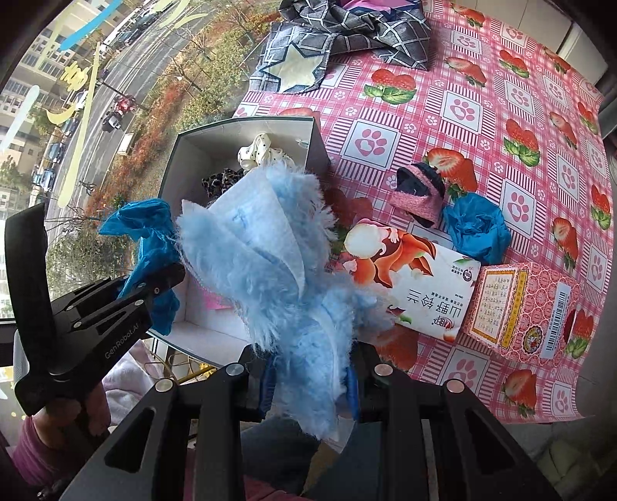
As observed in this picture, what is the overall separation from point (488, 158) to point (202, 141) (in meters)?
0.430

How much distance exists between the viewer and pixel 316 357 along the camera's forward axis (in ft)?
0.287

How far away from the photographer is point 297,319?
0.090 metres

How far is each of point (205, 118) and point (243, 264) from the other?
7.921 feet

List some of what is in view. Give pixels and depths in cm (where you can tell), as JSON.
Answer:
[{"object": "tissue pack", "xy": [420, 285], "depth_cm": 22.0}, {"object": "fluffy light-blue fabric", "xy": [270, 247], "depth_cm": 8.8}, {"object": "pink carton", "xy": [528, 312]}]

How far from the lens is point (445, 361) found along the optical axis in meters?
0.265

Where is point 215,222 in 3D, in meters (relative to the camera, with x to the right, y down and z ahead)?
(-0.039, -0.017, 0.091)

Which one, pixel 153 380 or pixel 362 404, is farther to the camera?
pixel 153 380

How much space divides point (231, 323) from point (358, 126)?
351 millimetres

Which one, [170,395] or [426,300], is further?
[426,300]

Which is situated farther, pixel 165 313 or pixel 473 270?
pixel 473 270

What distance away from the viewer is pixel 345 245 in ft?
0.796

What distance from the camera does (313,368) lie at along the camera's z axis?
87 millimetres

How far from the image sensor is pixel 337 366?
84mm

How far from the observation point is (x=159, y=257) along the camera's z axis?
16.6 cm

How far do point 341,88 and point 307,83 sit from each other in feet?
0.201

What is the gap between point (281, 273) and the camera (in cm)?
8.9

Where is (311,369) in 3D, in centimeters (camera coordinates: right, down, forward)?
(0.0, 4.2, 8.7)
